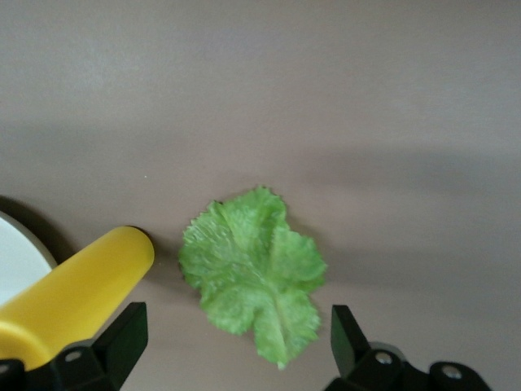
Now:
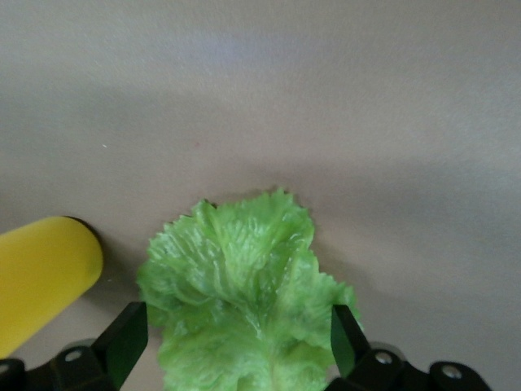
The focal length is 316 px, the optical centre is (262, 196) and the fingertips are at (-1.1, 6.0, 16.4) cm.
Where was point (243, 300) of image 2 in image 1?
[248, 260]
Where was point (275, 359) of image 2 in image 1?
[276, 295]
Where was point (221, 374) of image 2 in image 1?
[243, 307]
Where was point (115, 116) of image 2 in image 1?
[149, 156]
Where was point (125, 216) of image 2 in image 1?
[165, 219]
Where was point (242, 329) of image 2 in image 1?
[250, 279]
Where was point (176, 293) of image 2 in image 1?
[205, 263]
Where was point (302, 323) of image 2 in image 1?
[287, 267]
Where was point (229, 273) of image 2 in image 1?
[237, 243]
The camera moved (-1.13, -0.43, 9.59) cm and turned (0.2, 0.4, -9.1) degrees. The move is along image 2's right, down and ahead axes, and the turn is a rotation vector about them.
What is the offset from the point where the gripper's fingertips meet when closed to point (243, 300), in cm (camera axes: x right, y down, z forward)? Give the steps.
Match in image 1: (248, 260)
Lens distortion: small
Without the rotation = (248, 260) rotated by (-0.2, -0.4, 9.1) degrees = (236, 258)
Shift in y = 258 - 300 = -42 px
Pixels from centre = 258 - 196 = 62 px
Depth = (focal length · move down - pixels from centre · move ahead) / shift = (316 · (-0.43) - 62 · 9.59) / (-42) = (-135.88 - 594.58) / (-42) = -730.46 / (-42) = 17.4 cm
Right of the camera = (x - centre x) · depth / focal length = (243 - 262) · 17.4 / 316 = -1.0 cm
Down from the camera = (y - centre y) · depth / focal length = (300 - 196) · 17.4 / 316 = 5.7 cm
From the fingertips = (right, down, depth) - fingertips = (-1.0, 5.7, 17.4) - (-1.1, 6.0, 16.4) = (0.1, -0.3, 1.0) cm
Is that point where the fingertips would close? maybe
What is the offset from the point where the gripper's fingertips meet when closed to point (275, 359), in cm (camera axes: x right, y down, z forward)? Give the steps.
Match in image 1: (276, 295)
Lens distortion: small
Without the rotation = (276, 295) rotated by (-0.2, -0.4, 9.1) degrees = (258, 297)
Shift in y = 297 - 359 = -62 px
Pixels from centre = 297 - 196 = 101 px
Depth = (focal length · move down - pixels from centre · move ahead) / shift = (316 · (-0.43) - 101 · 9.59) / (-62) = (-135.88 - 968.59) / (-62) = -1104.47 / (-62) = 17.8 cm
Right of the camera = (x - centre x) · depth / focal length = (275 - 262) · 17.8 / 316 = 0.7 cm
Down from the camera = (y - centre y) · depth / focal length = (359 - 196) · 17.8 / 316 = 9.2 cm
From the fingertips = (right, down, depth) - fingertips = (0.7, 9.2, 17.8) - (-1.1, 6.0, 16.4) = (1.8, 3.2, 1.4) cm
Is that point where the fingertips would close? no
